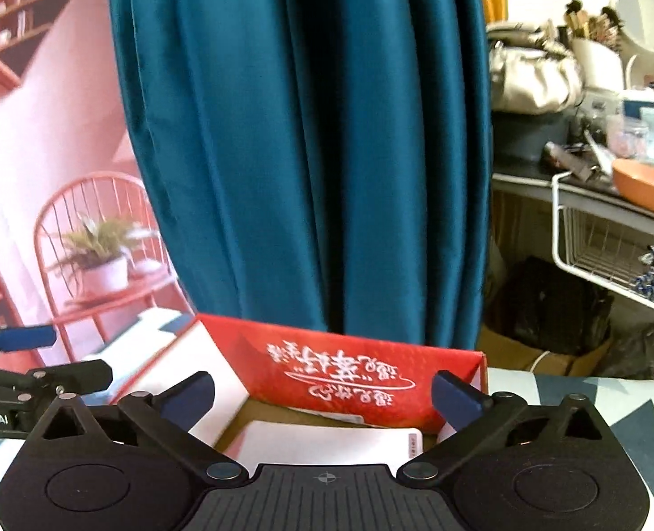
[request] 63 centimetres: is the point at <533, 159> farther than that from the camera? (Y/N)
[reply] N
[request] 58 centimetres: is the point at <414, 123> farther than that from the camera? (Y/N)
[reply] N
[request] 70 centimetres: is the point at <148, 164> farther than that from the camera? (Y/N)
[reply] N
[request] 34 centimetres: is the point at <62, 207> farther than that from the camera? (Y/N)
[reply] Y
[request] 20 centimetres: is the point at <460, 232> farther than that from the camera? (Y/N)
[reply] Y
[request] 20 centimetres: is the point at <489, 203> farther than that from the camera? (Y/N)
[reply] Y
